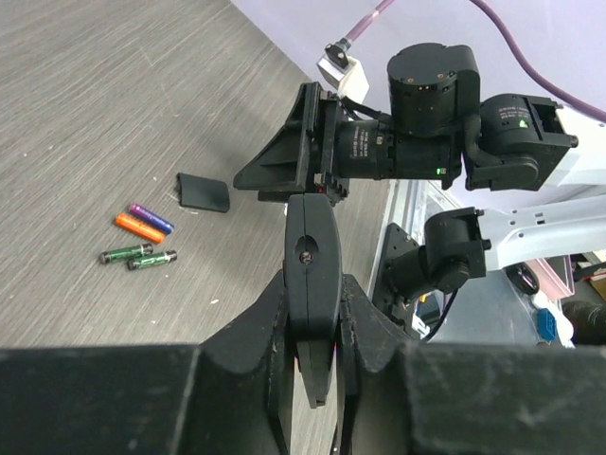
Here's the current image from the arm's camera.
Between point column 322, row 171 and point column 421, row 22, the one closer to the camera is point column 322, row 171.
Between point column 361, row 45 and point column 8, row 87, the one closer to the camera is point column 8, row 87.
Between point column 261, row 316 and point column 560, row 46, the one closer to the camera is point column 261, row 316.
Going straight from point column 421, row 22 to point column 261, row 316 covers 64.7 cm.
Along the camera's viewing axis, point column 292, row 66 is 67.7 cm out.
